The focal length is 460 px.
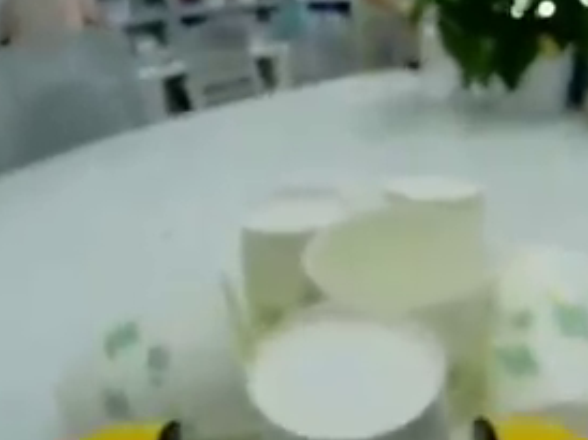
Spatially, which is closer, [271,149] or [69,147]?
[271,149]

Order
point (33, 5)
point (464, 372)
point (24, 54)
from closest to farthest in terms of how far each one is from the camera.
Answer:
point (464, 372), point (24, 54), point (33, 5)

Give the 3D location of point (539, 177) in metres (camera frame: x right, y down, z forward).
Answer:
(0.253, -0.045, 0.423)

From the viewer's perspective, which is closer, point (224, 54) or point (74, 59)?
point (74, 59)

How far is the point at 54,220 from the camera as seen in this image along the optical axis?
0.490 m

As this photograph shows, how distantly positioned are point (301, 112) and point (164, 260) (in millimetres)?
539

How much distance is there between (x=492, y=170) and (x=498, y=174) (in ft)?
0.043

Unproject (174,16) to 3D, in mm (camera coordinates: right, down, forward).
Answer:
(-1350, -2282, 4658)

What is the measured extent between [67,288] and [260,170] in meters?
0.273

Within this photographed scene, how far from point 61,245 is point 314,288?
36.0 cm

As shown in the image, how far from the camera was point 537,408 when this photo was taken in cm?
12.7

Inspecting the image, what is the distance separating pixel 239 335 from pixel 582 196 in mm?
362

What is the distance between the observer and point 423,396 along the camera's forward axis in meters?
0.102

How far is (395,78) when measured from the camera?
3.673 ft

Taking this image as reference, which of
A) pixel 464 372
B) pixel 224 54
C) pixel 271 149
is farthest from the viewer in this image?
pixel 224 54

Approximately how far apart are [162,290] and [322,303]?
0.664ft

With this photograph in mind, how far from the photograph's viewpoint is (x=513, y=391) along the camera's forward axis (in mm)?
136

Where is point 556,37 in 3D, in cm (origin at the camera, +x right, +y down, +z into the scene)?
(38.2, -27.0, 55.3)

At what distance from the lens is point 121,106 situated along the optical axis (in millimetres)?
892

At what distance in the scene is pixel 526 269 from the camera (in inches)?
6.89

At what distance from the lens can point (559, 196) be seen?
379 mm

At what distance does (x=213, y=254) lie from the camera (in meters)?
0.363

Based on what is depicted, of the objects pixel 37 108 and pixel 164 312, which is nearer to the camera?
pixel 164 312
